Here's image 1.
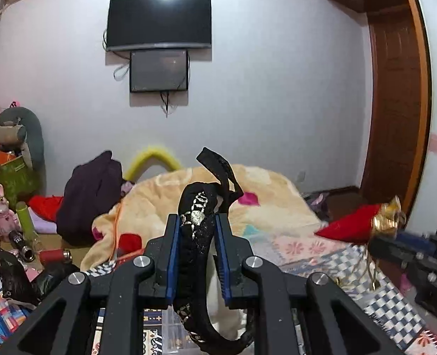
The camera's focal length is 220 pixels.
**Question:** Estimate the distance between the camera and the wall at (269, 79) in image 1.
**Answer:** The wall at (269, 79) in image 1 has a depth from the camera of 1.54 m.

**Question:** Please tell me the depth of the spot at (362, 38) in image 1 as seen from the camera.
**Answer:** Measured from the camera, the spot at (362, 38) in image 1 is 1.59 m away.

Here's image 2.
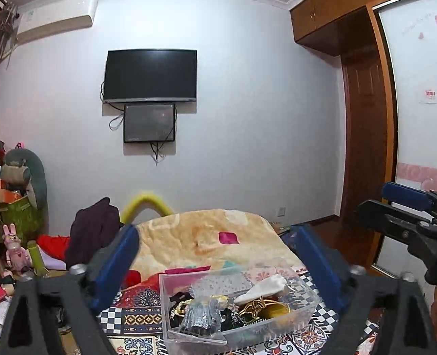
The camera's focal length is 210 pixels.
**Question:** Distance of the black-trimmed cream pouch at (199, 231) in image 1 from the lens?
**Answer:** Measured from the camera, the black-trimmed cream pouch at (199, 231) in image 1 is 0.11 m away.

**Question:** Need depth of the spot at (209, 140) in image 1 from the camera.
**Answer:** The camera sees the spot at (209, 140) in image 1 at a depth of 1.60 m.

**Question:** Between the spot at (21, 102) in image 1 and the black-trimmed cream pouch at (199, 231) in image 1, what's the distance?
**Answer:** In the real scene, the spot at (21, 102) in image 1 and the black-trimmed cream pouch at (199, 231) in image 1 are separated by 1.91 m, point to point.

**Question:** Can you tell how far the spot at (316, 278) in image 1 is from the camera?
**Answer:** Looking through the camera, the spot at (316, 278) in image 1 is about 0.07 m away.

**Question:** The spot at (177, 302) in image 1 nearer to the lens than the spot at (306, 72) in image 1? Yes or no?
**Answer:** Yes

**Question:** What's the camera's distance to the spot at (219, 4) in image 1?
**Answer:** Seen from the camera, the spot at (219, 4) in image 1 lies at a depth of 1.24 m.

